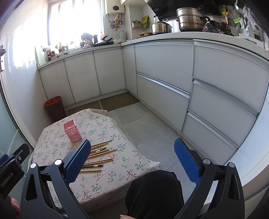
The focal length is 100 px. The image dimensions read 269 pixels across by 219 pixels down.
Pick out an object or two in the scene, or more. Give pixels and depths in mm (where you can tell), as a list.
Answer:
- dark-clad knee [154, 190]
- chopsticks [98, 154]: 439 mm
- holder [72, 131]: 480 mm
- open tiled floor [143, 124]: 1001 mm

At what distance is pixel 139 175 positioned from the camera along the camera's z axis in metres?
0.351

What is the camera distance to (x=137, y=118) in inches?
42.85

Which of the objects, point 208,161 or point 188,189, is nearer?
point 208,161

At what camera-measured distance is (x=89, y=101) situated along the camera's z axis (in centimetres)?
146.1

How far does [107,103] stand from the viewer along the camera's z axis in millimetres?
1422

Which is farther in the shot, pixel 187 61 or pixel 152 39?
pixel 152 39

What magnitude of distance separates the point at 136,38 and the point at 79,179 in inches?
72.08

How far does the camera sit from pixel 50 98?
1126mm

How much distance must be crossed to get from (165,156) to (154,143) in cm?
15.2

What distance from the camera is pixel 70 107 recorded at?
135.5 cm

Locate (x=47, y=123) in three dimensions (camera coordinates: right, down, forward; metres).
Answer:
(-1.069, 0.144, 0.978)

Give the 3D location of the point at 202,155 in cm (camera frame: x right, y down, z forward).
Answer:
(52.8, 33.6, 60.5)

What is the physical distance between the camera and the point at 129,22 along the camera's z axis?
1.295 m

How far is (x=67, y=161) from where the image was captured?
66 millimetres

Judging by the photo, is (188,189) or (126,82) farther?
(126,82)

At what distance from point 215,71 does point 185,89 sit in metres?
0.266

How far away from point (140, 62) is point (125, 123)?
649mm
